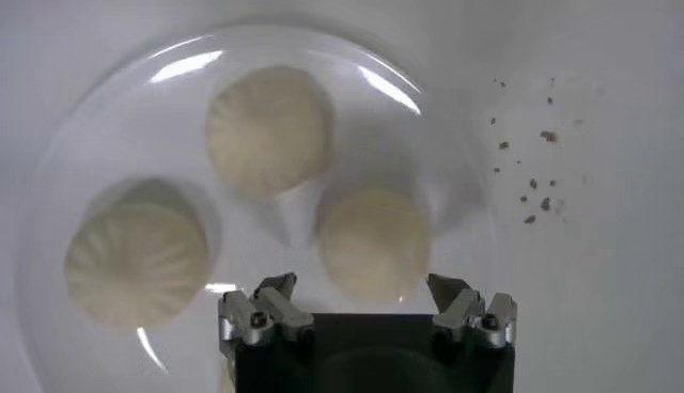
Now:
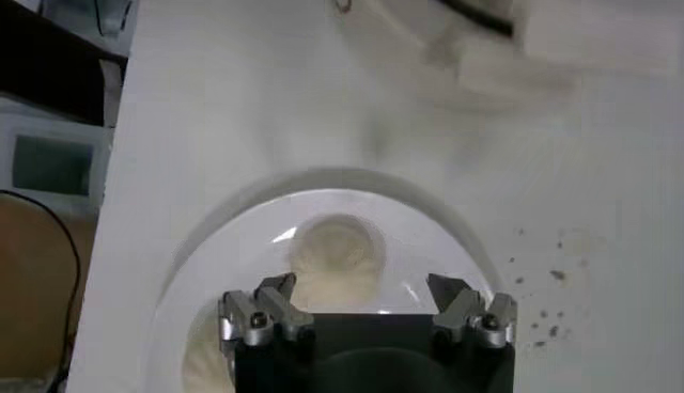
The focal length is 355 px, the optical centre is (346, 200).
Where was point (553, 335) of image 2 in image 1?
[545, 209]
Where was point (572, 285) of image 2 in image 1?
[565, 145]
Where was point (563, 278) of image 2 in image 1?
[555, 140]
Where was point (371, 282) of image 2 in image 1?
[319, 154]
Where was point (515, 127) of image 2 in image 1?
out of view
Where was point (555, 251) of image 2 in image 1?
[544, 108]
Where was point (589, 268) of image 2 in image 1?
[585, 127]
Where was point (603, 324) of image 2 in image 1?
[601, 192]
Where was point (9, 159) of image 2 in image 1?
out of view
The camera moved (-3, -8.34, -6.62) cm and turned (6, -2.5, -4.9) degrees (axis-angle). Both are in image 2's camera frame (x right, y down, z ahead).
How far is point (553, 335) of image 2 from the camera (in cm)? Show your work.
In image 1: (545, 209)
Lens distortion: small
Corrected for the turn = (545, 209) rotated by (-6, 2.5, 4.9) degrees = (565, 265)
Parallax in y = 265 − 335 = -70 px
Pixels from centre = 265 − 200 = 65 px
Depth = (focal length × move down − pixels from centre × move ahead) ÷ parallax = (355 × (-8.34) − 65 × (-6.62)) ÷ (-70) = (-2960.7 − (-430.3)) ÷ (-70) = -2530.4 ÷ (-70) = 36.1 cm
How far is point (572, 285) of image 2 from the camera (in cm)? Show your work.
In image 1: (565, 145)
Lens distortion: small
Corrected for the turn = (565, 145) rotated by (-6, 2.5, 4.9) degrees = (588, 201)
Parallax in y = 201 − 285 = -84 px
Pixels from centre = 201 − 200 = 1 px
Depth = (focal length × move down − pixels from centre × move ahead) ÷ parallax = (355 × (-8.34) − 1 × (-6.62)) ÷ (-84) = (-2960.7 − (-6.62)) ÷ (-84) = -2954.08 ÷ (-84) = 35.2 cm
